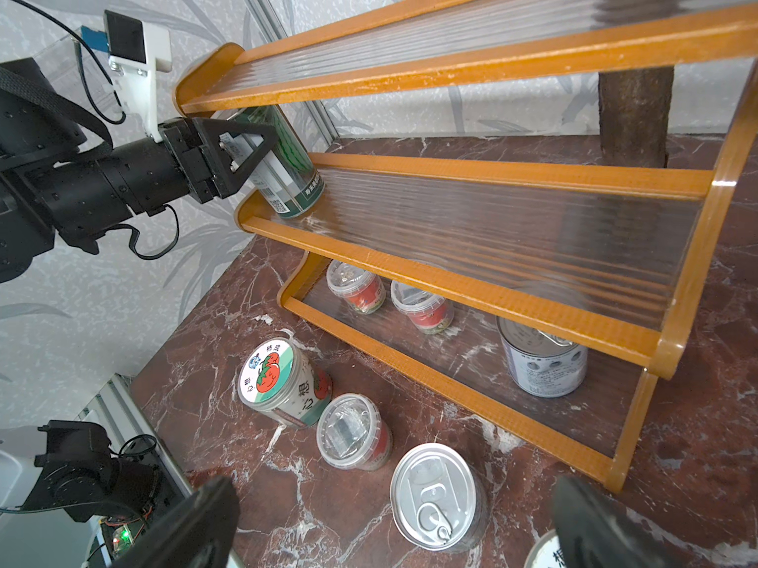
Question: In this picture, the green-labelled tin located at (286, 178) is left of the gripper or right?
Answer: Left.

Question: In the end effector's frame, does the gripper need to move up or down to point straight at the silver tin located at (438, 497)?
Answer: In gripper coordinates, pointing straight at the silver tin located at (438, 497) requires the gripper to move down.

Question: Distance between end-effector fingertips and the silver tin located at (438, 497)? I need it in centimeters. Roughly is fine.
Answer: roughly 22 cm

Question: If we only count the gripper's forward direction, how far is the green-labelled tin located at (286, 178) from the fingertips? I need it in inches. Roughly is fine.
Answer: The green-labelled tin located at (286, 178): 14 in.

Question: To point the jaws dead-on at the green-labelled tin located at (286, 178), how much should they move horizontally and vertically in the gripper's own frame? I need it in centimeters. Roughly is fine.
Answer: You'd move 13 cm to the left and 3 cm up.

